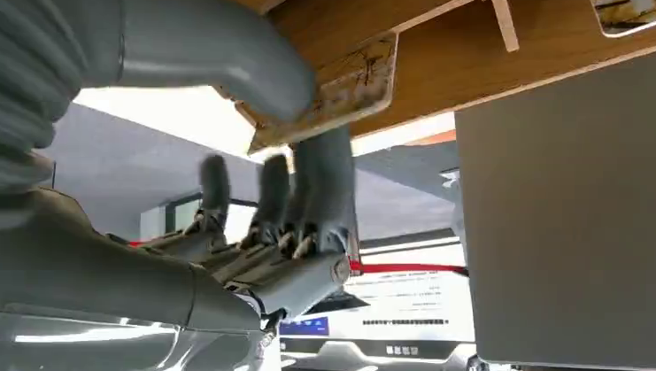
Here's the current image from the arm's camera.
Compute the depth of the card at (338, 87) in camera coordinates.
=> 4.9 inches
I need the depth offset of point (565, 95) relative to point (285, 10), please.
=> 4.2 inches
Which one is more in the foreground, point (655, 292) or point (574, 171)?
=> Point (655, 292)
